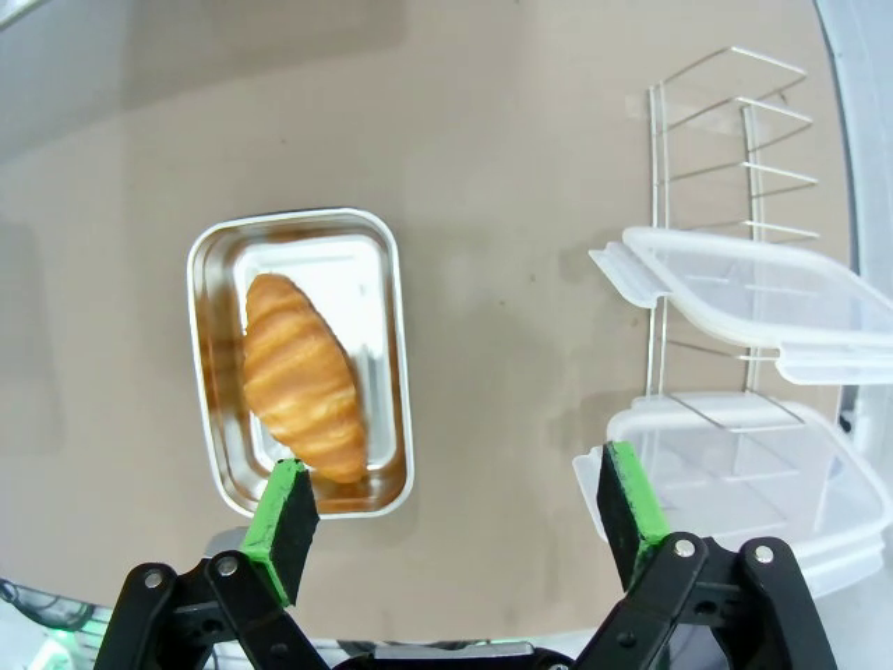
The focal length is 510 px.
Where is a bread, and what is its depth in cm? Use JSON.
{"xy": [302, 394], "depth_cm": 29.6}
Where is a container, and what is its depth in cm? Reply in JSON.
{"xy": [336, 251], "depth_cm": 32.6}
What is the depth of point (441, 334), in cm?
34.1
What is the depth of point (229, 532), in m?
0.345
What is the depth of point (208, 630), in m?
0.087
